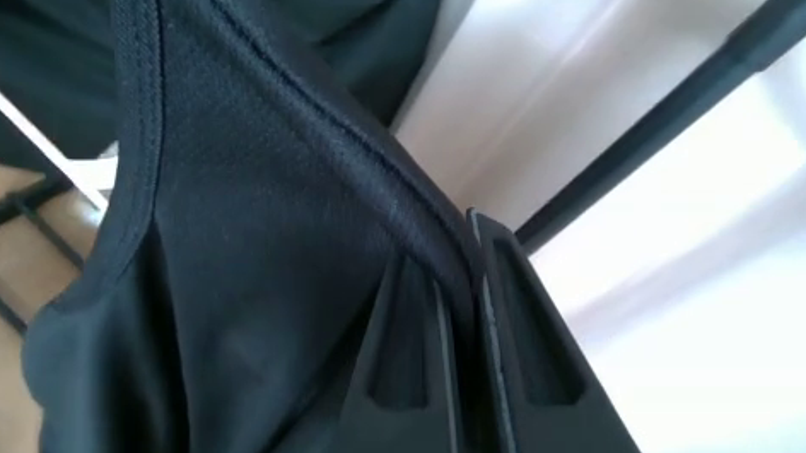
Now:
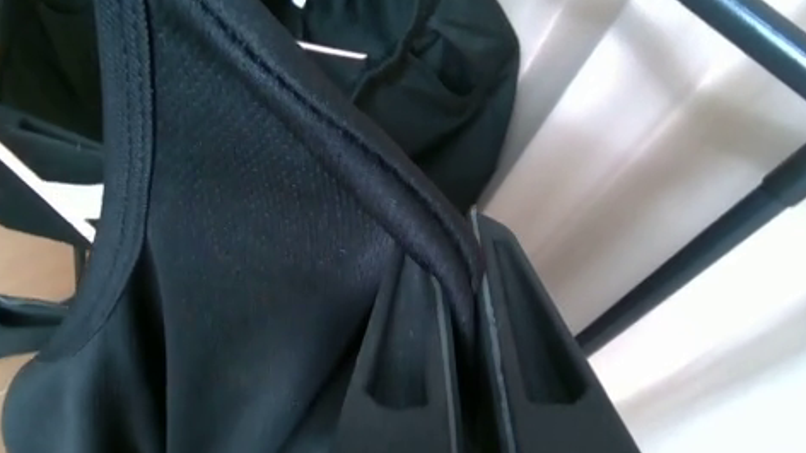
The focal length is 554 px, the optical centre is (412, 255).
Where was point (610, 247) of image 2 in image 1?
[551, 149]
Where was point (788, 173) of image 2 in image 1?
[758, 27]
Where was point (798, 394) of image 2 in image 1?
[737, 303]
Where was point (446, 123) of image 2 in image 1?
[367, 3]
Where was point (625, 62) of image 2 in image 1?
out of view
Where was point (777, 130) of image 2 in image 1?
[738, 0]
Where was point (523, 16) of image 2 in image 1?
out of view
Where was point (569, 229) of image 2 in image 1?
[507, 130]
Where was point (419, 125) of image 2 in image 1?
[335, 5]
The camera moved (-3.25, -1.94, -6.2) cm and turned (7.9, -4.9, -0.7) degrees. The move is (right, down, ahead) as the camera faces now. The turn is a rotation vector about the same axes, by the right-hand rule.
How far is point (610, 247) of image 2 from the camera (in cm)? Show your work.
In image 1: (551, 149)
Lens distortion: small
With the camera's turn undone = (551, 149) rotated by (-7.9, 4.9, 0.7) degrees = (601, 227)
Shift in y = 227 − 247 = -20 px
Pixels from centre = 227 − 255 = -28 px
Depth = (focal length × move down − pixels from centre × move ahead) / shift = (554 × (-1.94) − (-28) × (-6.2)) / (-20) = (-1074.76 − 173.6) / (-20) = -1248.36 / (-20) = 62.4 cm
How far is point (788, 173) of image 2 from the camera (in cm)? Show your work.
In image 1: (758, 27)
Lens distortion: small
With the camera's turn undone = (758, 27) rotated by (-7.9, 4.9, 0.7) degrees = (812, 106)
Shift in y = 106 − 173 = -67 px
Pixels from centre = 106 − 255 = -149 px
Depth = (focal length × move down − pixels from centre × move ahead) / shift = (554 × (-1.94) − (-149) × (-6.2)) / (-67) = (-1074.76 − 923.8) / (-67) = -1998.56 / (-67) = 29.8 cm
